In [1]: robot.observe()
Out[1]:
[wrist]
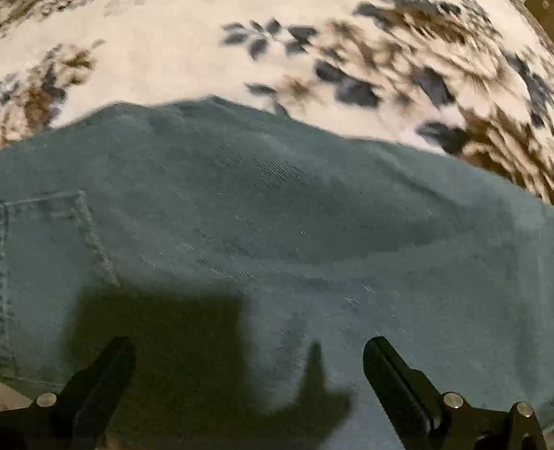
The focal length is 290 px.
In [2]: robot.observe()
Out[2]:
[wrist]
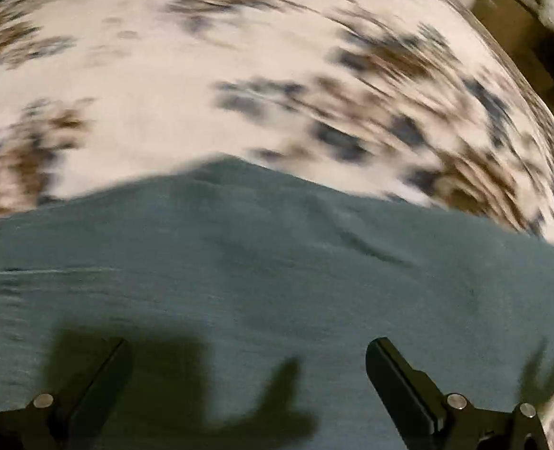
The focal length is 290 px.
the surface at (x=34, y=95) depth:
24.6 cm
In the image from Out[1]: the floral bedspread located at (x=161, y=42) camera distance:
22.0 cm
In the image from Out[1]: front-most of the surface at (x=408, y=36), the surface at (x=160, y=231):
The surface at (x=160, y=231)
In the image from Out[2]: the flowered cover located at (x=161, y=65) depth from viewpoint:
26.7 cm
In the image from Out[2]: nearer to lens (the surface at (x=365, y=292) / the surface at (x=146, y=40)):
The surface at (x=365, y=292)
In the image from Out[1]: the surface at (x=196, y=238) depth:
16.7 cm
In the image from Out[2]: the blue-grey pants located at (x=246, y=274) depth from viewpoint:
19.4 cm
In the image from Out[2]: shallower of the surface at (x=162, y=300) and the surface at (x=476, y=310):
The surface at (x=162, y=300)
